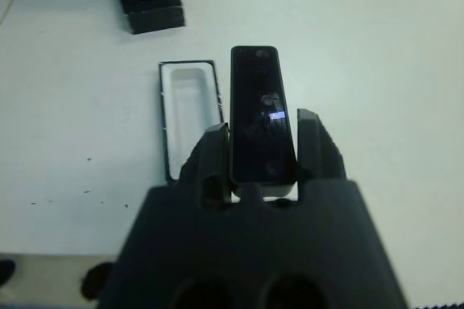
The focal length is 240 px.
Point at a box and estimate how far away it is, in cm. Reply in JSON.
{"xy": [187, 111], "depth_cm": 21.3}
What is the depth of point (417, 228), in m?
0.224
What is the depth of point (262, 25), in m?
0.273
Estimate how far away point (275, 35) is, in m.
0.271
